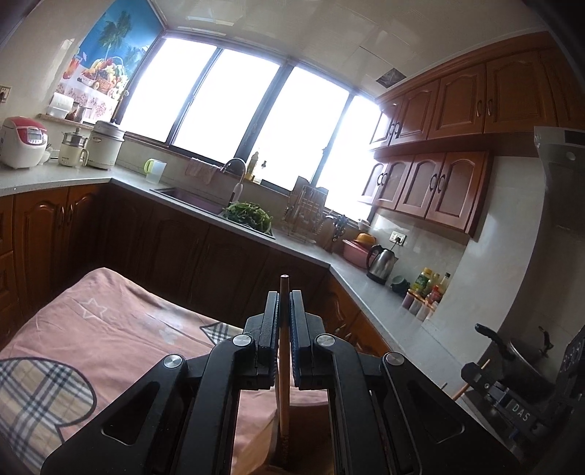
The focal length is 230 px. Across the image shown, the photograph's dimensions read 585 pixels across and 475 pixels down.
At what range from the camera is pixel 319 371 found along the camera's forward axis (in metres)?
0.064

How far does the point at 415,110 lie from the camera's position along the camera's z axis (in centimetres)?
112.9

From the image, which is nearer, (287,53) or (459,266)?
(459,266)

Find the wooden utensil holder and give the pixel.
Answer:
(304, 466)

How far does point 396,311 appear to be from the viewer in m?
0.904

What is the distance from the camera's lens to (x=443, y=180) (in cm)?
93.3

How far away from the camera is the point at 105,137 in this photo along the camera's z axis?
98.1cm

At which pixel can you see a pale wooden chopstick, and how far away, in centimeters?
[283,369], 10.3 centimeters

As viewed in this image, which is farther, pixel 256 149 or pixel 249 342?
pixel 256 149

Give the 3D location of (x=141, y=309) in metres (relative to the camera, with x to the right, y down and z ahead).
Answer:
(-0.281, 0.140, 0.377)

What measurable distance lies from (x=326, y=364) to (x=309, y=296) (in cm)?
129.7

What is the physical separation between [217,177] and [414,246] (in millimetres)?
1516

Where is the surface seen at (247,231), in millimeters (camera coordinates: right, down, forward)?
(-181, -43, 1203)

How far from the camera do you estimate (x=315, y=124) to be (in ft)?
6.004

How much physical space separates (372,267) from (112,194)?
170.6 centimetres

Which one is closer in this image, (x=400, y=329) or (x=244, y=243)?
(x=400, y=329)

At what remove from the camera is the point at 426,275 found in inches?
44.45

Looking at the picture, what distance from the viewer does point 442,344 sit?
68.1 centimetres

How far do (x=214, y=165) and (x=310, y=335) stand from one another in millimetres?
1868
